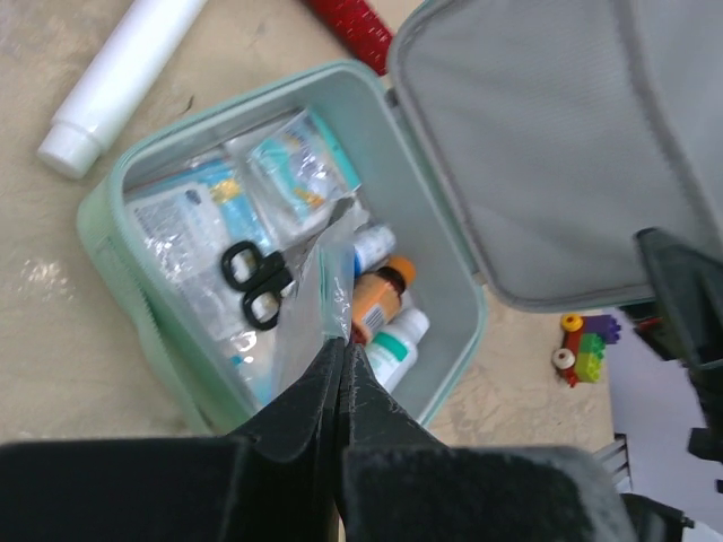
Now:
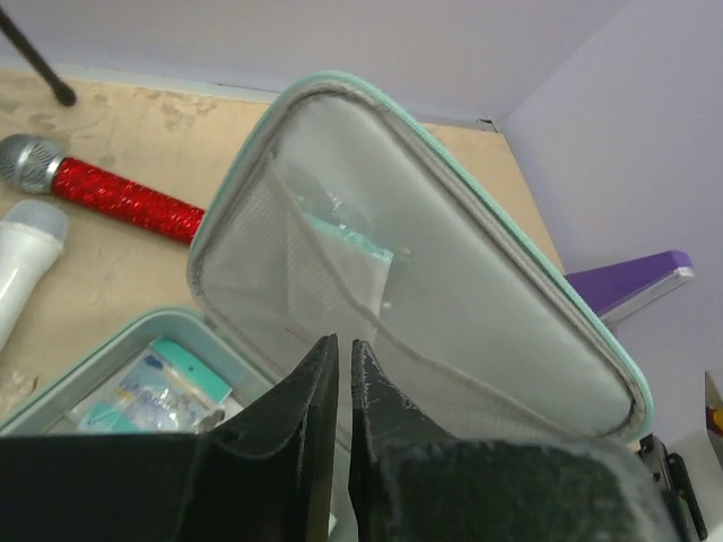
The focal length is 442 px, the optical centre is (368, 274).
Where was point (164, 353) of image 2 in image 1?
[317, 122]
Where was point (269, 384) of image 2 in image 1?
[422, 180]
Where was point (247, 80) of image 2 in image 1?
out of view
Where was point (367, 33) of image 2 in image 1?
out of view
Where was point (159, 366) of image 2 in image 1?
[315, 131]
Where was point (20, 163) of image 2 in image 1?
out of view
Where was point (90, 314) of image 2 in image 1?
[243, 57]
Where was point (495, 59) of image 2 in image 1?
out of view
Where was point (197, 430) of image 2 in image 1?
[337, 205]
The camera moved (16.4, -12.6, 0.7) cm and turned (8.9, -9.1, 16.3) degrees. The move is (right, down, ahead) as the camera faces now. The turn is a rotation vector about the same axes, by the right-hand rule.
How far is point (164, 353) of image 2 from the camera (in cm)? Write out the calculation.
In image 1: (317, 122)
Lens distortion: small
Without the rotation = (317, 122) rotated by (-8.9, 9.1, -16.3) degrees = (358, 206)
Shift in x = 358 - 164 = 194 px
Pixels from centre = 358 - 368 = -10 px
Depth = (focal length * move right - pixels from centre * move ahead) / shift = (442 * 16.4 - (-10) * 0.7) / 194 = (7248.8 - (-7)) / 194 = 7255.8 / 194 = 37.4 cm
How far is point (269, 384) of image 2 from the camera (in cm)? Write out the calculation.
In image 1: (422, 180)
Lens distortion: small
Without the rotation = (422, 180) rotated by (-8.9, 9.1, -16.3) degrees = (473, 226)
Shift in x = 473 - 269 = 204 px
Pixels from centre = 473 - 368 = 105 px
Depth = (focal length * move right - pixels from centre * move ahead) / shift = (442 * 16.4 - 105 * 0.7) / 204 = (7248.8 - 73.5) / 204 = 7175.3 / 204 = 35.2 cm
